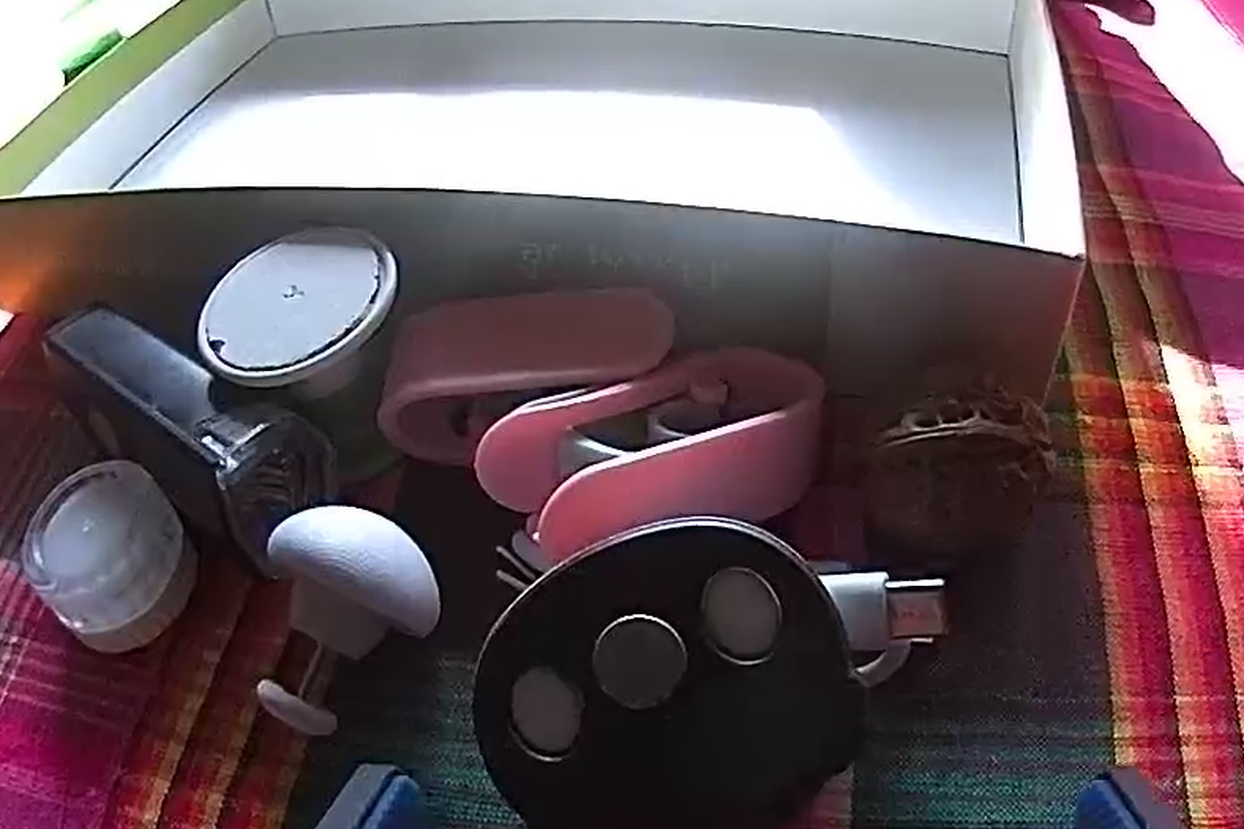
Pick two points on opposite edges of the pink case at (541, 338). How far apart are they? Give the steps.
Physical span ≈ 4.4 cm
Opposite edges: (380, 421), (637, 289)
Span in the image = √((637 - 380)² + (421 - 289)²) = 289 px
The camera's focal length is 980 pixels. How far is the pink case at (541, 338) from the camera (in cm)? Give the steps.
Depth = focal length × physical span / span in the image = 980 × 4.4 / 289 = 14.9 cm
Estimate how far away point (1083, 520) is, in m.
0.148
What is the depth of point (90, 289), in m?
0.173
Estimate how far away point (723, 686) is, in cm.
10.6
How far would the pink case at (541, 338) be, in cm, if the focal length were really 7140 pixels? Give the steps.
Depth = focal length × physical span / span in the image = 7140 × 4.4 / 289 = 108.7 cm
